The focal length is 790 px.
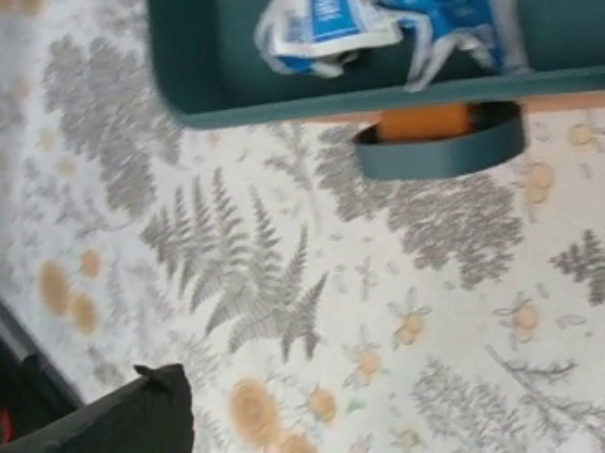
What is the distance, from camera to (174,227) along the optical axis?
49.3 cm

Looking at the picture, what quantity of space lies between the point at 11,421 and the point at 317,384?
1.102 ft

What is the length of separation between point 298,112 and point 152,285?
312 mm

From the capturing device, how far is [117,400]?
0.400ft

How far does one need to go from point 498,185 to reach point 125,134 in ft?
0.89

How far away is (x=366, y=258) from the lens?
387 millimetres

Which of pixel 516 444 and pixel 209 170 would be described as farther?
pixel 209 170

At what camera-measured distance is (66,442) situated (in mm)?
104

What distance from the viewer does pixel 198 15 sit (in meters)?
0.28

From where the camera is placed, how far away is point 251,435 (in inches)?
18.23

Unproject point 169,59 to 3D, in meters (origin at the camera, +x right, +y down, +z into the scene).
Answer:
(-0.043, -0.056, 0.280)

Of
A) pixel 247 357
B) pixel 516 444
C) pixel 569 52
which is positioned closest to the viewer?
pixel 569 52

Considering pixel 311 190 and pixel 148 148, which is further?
pixel 148 148

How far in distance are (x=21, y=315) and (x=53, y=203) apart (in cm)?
10.9

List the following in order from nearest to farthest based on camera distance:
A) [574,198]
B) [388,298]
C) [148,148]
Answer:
[574,198], [388,298], [148,148]

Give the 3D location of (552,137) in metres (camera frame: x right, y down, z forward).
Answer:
(0.101, -0.036, 0.311)

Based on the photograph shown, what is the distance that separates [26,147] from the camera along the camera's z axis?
0.61m

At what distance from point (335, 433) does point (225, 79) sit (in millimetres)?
211

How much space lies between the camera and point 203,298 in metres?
0.48

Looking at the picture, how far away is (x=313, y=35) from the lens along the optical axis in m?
0.23

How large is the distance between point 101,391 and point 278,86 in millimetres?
373

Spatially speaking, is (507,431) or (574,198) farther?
(507,431)

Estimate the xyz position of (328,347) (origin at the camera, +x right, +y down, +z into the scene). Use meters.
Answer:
(0.014, 0.063, 0.412)
